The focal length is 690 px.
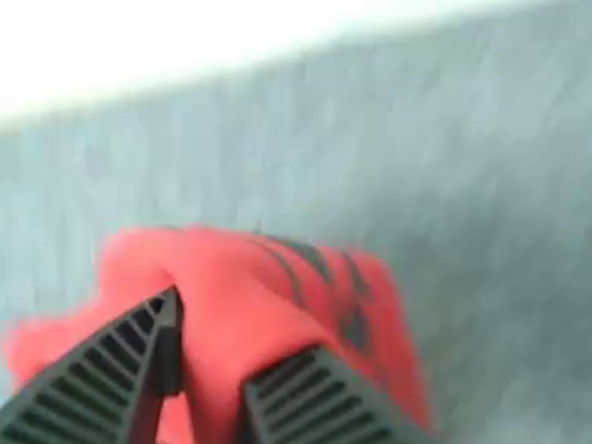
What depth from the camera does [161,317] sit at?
12.0 centimetres

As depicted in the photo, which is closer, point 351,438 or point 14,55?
point 351,438

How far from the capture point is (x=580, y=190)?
0.385 m

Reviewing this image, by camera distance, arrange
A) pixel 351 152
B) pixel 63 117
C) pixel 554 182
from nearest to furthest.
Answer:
pixel 554 182 → pixel 351 152 → pixel 63 117

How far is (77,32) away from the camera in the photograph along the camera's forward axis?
0.458 meters

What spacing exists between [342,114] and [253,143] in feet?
0.206

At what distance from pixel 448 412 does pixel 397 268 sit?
0.081 m

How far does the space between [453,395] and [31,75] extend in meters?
0.366

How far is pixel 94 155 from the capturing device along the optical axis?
1.662 ft

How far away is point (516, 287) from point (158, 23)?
27.4 cm

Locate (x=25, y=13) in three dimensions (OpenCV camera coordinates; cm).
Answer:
(-18.0, -13.9, 44.3)

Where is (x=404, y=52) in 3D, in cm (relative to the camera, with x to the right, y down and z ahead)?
(7.1, -11.2, 45.9)

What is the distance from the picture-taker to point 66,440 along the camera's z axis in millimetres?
90

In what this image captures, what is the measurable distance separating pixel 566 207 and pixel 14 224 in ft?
1.216

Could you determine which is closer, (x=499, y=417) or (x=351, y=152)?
(x=499, y=417)

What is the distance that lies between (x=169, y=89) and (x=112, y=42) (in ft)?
0.193

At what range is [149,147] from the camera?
493 millimetres

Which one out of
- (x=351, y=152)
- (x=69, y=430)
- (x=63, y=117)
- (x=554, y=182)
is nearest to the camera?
(x=69, y=430)

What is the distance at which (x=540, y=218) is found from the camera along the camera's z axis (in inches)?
15.17

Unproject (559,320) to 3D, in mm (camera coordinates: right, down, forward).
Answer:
(130, 49, 360)

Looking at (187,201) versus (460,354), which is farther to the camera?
(187,201)

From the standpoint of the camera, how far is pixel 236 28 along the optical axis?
0.453 metres

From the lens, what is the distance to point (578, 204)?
382 millimetres
